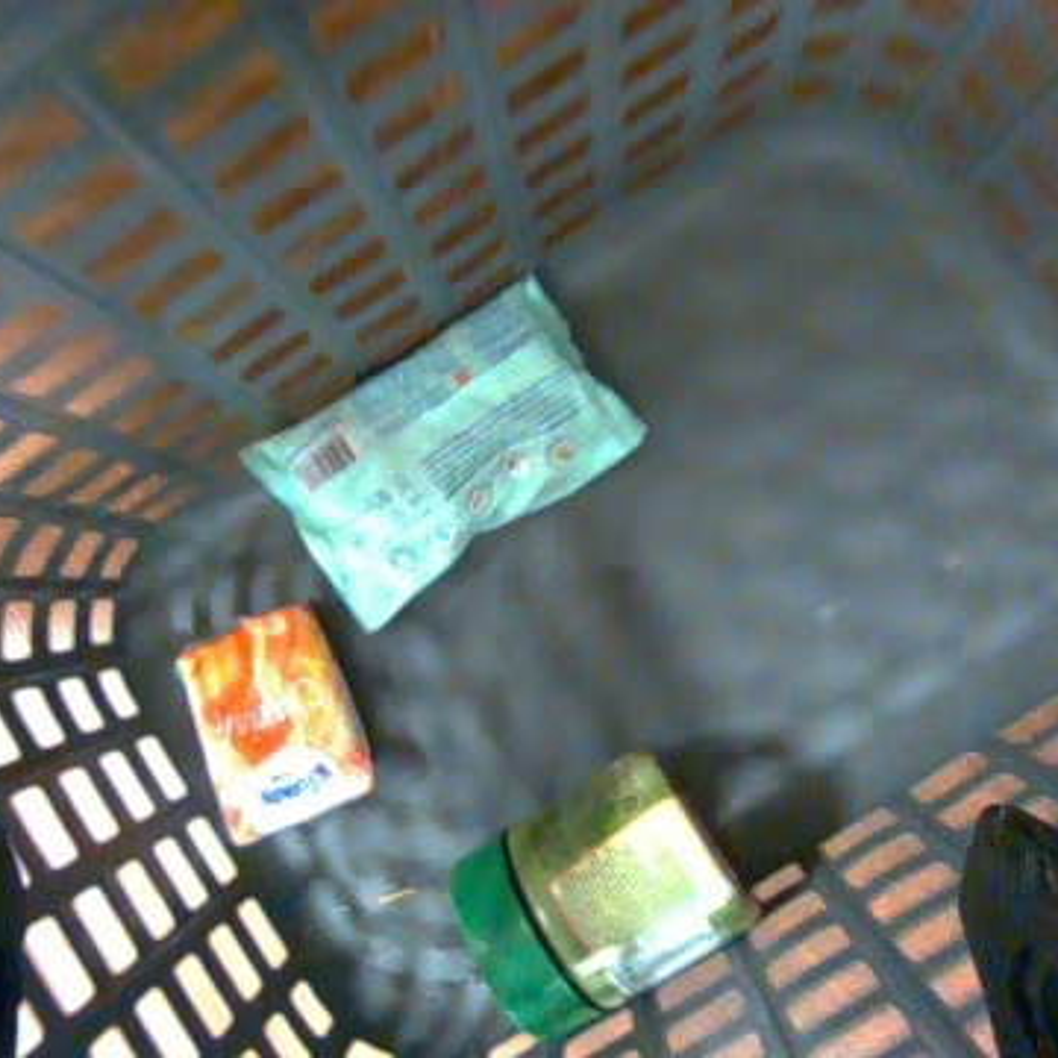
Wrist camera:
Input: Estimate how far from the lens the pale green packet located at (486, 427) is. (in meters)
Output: Estimated at 0.342 meters.
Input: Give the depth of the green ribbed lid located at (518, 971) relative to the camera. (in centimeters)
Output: The camera is 29.6 centimeters from the green ribbed lid located at (518, 971).
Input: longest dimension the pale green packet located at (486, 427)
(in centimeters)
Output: 12.0 centimeters, roughly.
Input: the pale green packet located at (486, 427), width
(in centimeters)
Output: Around 6.8 centimeters, I'd say.
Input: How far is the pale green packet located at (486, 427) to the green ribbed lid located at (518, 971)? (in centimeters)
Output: Roughly 18.0 centimeters in a straight line.
